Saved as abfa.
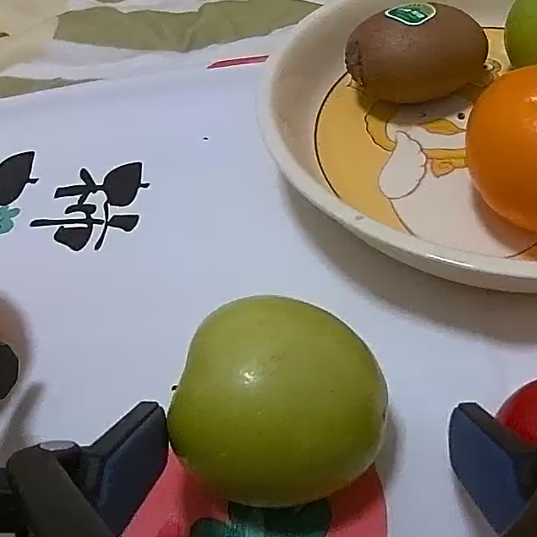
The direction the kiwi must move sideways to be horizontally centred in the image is left.
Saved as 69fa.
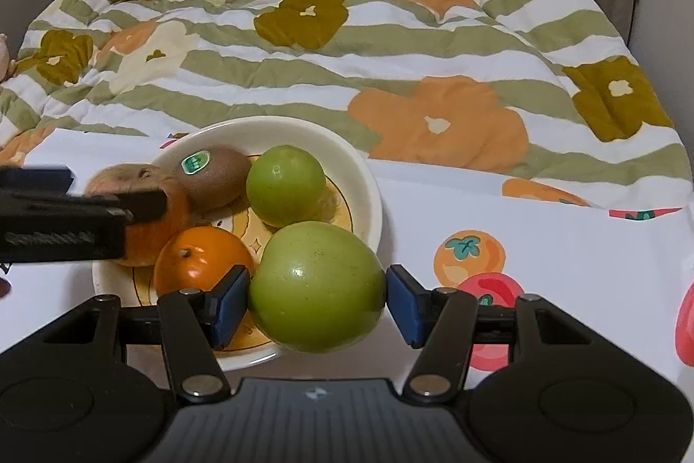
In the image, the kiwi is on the left.
